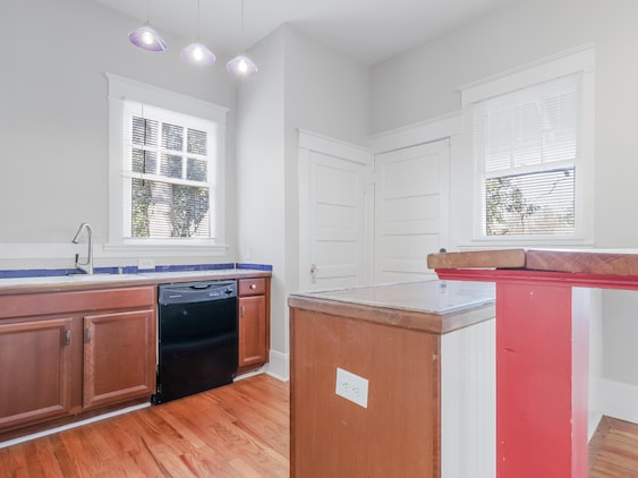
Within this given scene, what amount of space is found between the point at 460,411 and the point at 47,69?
11.6 ft

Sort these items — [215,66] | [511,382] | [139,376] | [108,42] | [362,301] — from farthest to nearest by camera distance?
1. [215,66]
2. [108,42]
3. [139,376]
4. [362,301]
5. [511,382]

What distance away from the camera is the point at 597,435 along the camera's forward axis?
225 centimetres

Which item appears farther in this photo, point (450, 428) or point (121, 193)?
point (121, 193)

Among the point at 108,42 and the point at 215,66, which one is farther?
the point at 215,66

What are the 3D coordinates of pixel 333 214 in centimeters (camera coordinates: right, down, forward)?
(15, -25, 374)

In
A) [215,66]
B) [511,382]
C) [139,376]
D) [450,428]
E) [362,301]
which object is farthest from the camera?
[215,66]

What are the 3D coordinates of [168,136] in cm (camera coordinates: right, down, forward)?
(-144, -98, 344)

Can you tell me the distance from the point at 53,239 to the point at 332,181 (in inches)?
96.7

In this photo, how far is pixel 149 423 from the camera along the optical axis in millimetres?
2389

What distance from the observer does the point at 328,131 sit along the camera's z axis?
370 cm

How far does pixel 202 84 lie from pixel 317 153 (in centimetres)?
136

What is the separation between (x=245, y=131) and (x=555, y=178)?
9.37 ft

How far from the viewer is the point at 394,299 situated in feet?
3.51

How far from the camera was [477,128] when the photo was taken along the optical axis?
321 centimetres

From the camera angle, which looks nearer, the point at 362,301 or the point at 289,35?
the point at 362,301

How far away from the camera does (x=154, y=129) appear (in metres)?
3.35

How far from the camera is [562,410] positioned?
515mm

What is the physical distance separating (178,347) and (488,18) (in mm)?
3760

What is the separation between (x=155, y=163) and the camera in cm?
336

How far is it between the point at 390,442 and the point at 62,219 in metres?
2.99

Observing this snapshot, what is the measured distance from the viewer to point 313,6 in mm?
3103

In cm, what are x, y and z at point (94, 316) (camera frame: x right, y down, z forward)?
(-147, 51, 237)
